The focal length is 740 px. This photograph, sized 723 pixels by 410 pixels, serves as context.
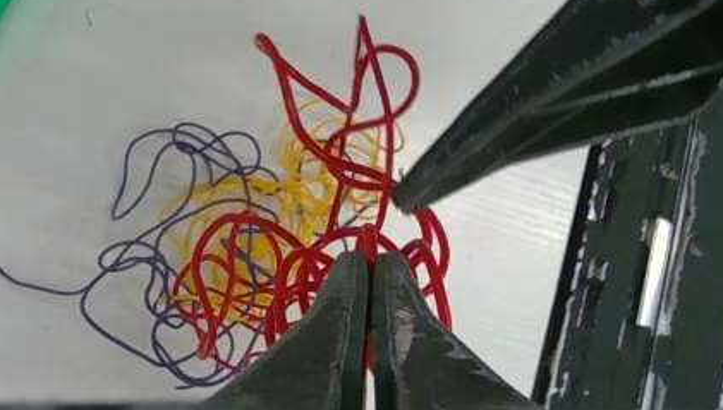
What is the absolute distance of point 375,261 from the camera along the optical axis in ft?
0.45

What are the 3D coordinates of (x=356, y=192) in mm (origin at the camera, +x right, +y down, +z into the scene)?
(-3, -7, 427)

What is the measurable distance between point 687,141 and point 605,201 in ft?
0.24

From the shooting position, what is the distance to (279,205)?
416 mm

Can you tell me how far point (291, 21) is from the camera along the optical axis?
1.417 feet

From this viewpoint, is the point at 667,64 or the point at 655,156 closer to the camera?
the point at 667,64

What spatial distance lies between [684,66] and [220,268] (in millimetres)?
292

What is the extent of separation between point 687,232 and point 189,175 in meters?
0.31

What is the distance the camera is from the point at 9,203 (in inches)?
15.29

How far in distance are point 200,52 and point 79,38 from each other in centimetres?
6.4

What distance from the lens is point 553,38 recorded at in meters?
0.14

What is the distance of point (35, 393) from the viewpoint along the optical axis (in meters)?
0.38

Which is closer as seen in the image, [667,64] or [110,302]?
[667,64]

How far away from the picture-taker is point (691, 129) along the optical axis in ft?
1.58

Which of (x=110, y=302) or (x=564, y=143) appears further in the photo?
(x=110, y=302)

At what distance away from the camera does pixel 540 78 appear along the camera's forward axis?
147 mm

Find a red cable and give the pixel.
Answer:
(328, 126)

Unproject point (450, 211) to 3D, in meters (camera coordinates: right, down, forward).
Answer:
(0.053, 0.004, 0.441)
